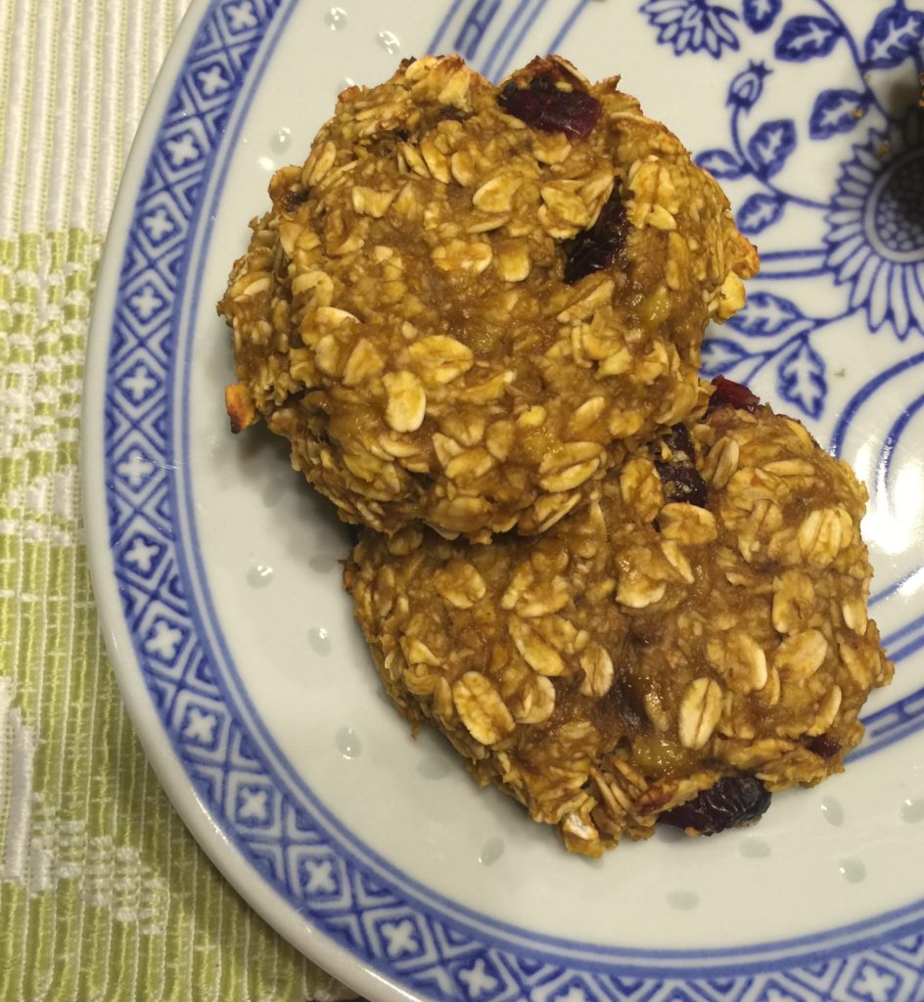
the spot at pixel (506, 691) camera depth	19.1 cm
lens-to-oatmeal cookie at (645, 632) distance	19.2 cm
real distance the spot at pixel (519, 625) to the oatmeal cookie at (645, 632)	1.6 cm
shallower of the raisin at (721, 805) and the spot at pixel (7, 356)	The raisin at (721, 805)
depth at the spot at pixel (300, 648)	21.4 cm
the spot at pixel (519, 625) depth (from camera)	19.0 cm
